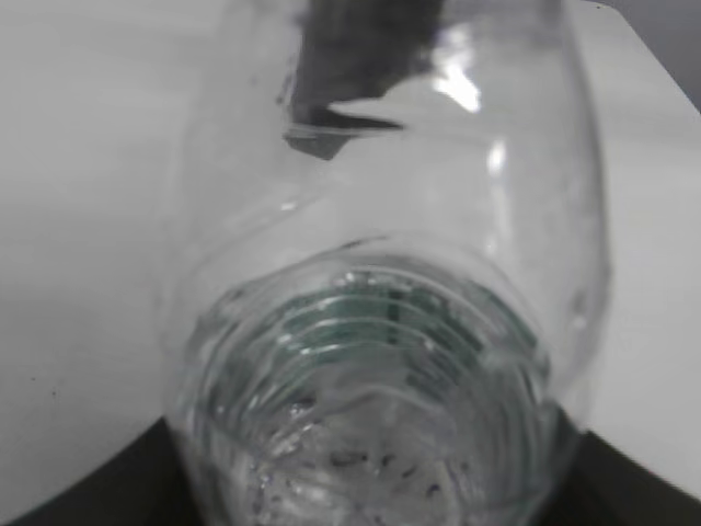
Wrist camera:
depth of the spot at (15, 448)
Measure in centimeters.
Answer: 14.3 centimeters.
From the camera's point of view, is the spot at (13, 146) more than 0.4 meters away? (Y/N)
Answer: N.
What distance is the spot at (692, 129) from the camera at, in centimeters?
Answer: 28.7 centimeters.
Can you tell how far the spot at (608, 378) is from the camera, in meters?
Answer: 0.172 meters.
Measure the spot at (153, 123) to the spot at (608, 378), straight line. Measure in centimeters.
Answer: 21.7 centimeters.
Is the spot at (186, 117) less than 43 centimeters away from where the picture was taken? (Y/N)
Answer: Y.
